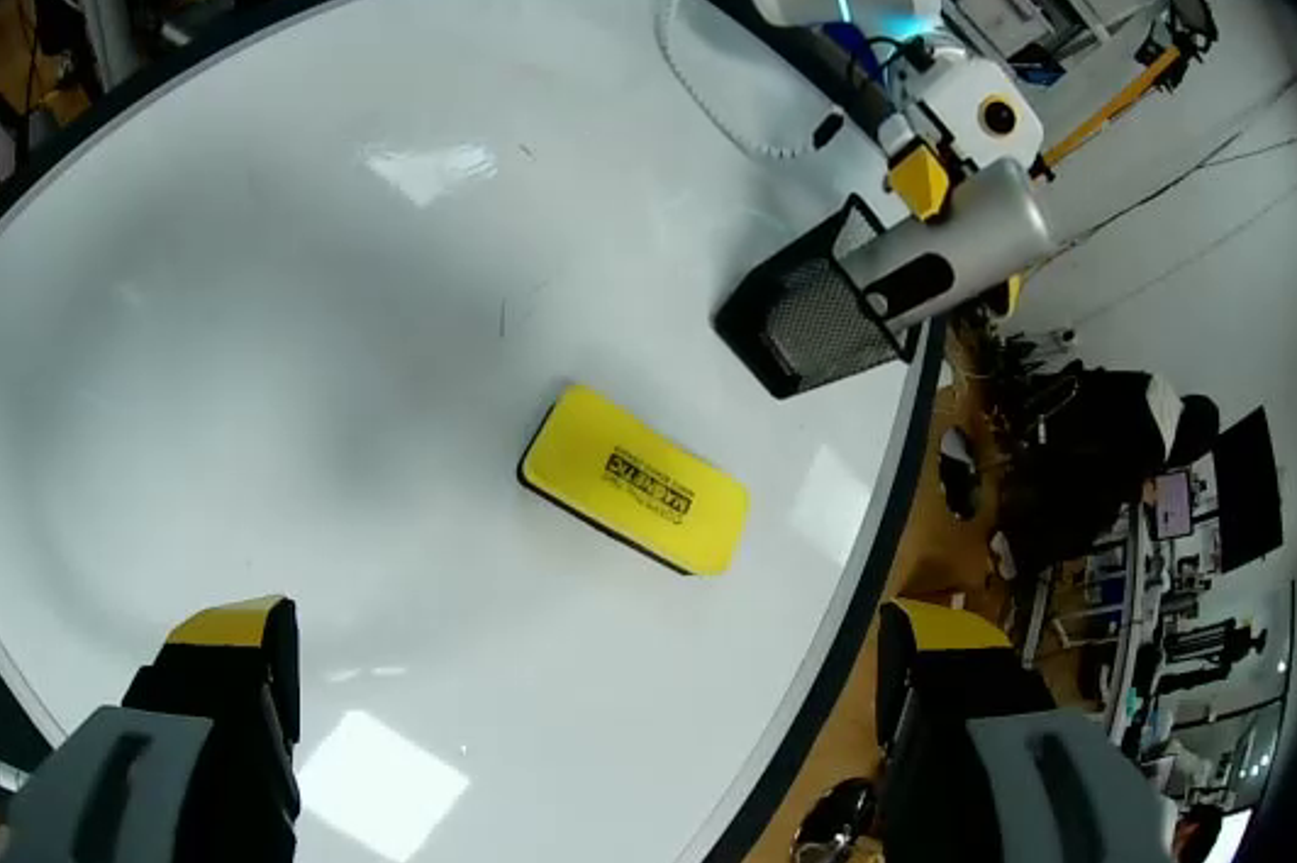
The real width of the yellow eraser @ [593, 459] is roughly 4.9 centimeters.
